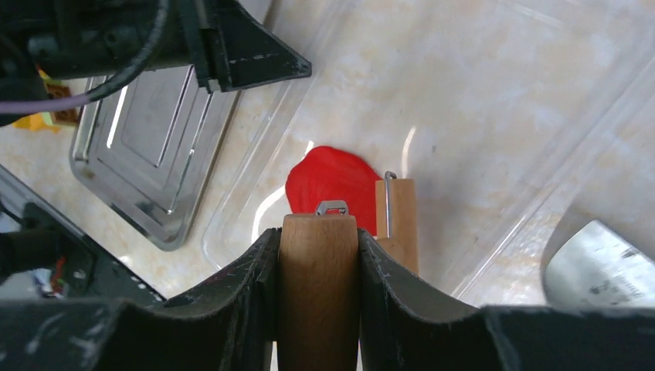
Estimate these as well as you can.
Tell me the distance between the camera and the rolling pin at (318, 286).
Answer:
10.4 cm
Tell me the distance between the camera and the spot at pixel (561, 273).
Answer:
24.5 cm
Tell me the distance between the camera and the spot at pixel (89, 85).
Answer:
47.8 cm
